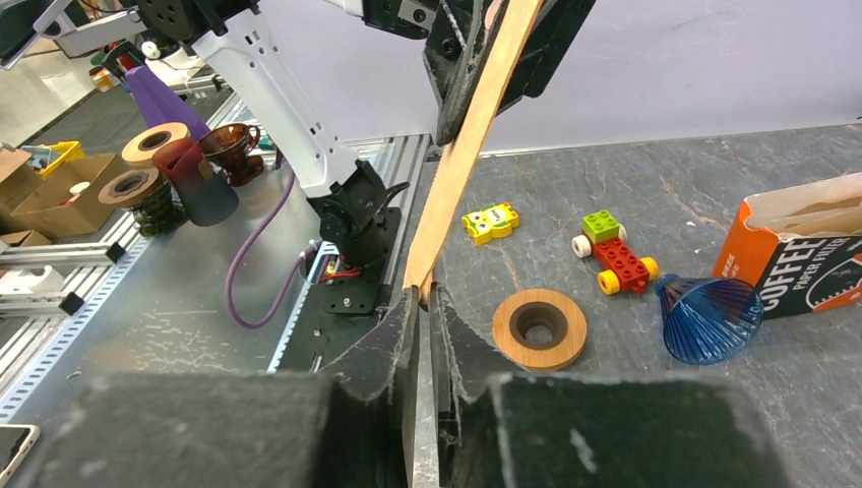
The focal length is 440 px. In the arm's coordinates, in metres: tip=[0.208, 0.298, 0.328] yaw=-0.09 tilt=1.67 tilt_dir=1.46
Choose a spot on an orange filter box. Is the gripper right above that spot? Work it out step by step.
Orange filter box: pixel (791, 251)
Going straight down, the gripper lands at: (424, 294)
Gap right in the image ≈ 0.279 m
Gap up in the image ≈ 0.165 m
Image right, in the arm's axes = (cos(yaw), sin(yaw)) = (cos(-0.09), sin(-0.09)) = (0.996, -0.090)
Image up, in the arm's axes = (-sin(yaw), cos(yaw)) = (0.090, 0.996)
Move = gap right × image right + gap up × image up = 0.279 × (0.996, -0.090) + 0.165 × (0.090, 0.996) = (0.293, 0.139) m
Target = tip + move = (0.208, 0.298) + (0.293, 0.139) = (0.501, 0.437) m
Distance to move = √(0.293² + 0.139²) = 0.324 m
Lined up (within 0.02 m)? 0.324 ≥ 0.02, so no
